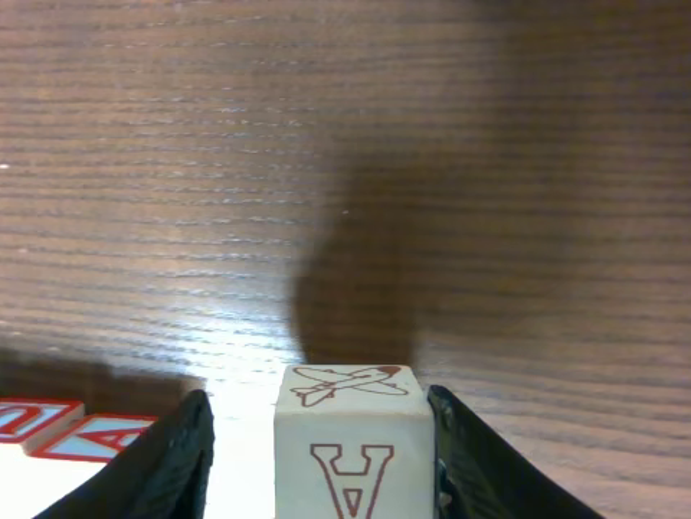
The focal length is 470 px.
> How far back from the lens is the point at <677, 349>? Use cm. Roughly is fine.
~13 cm
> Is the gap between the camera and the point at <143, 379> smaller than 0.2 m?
yep
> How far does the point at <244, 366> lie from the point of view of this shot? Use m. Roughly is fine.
~0.13 m
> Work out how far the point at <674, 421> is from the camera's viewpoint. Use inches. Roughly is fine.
~5 in
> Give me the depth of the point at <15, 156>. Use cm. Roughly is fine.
~13 cm
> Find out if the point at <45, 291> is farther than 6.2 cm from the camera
yep
